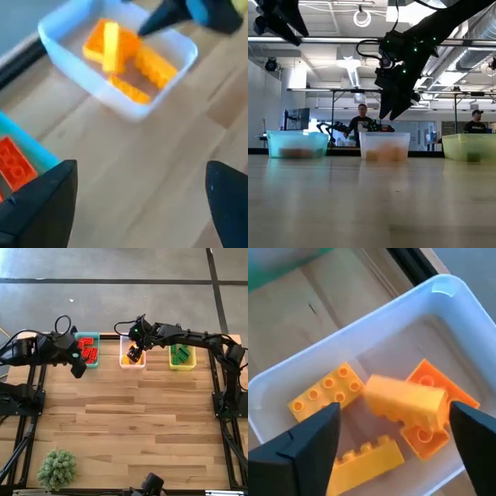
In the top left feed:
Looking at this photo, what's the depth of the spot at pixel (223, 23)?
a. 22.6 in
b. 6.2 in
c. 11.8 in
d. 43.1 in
c

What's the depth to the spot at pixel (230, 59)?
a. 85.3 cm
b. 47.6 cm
b

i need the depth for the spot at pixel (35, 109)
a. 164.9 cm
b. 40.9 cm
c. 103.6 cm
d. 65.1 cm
b

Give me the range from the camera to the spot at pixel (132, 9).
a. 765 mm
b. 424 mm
b

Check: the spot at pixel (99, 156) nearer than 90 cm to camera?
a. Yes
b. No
a

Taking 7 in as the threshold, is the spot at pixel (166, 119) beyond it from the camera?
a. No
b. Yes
b

